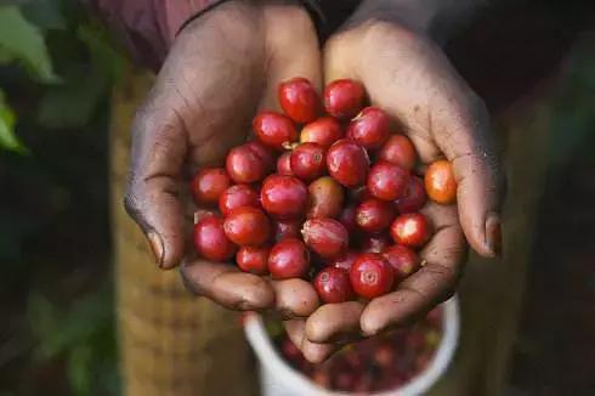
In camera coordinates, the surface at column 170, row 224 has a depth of 21.5 in.
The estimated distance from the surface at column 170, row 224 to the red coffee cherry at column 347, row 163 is 3.0 in.
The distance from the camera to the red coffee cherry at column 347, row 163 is 23.1 in.
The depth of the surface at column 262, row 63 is 24.4 in.
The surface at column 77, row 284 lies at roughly 34.2 in from the camera.
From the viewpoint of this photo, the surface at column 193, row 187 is 23.3 in away.
